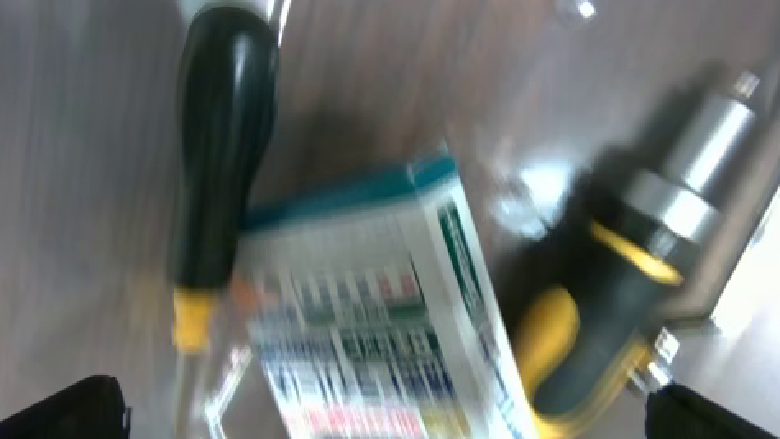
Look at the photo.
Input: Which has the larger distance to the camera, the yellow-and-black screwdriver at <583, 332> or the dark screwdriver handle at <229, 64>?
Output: the yellow-and-black screwdriver
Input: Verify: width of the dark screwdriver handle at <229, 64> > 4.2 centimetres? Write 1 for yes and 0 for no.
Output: 0
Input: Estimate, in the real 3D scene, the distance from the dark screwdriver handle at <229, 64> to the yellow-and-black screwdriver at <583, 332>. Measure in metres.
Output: ~0.112 metres
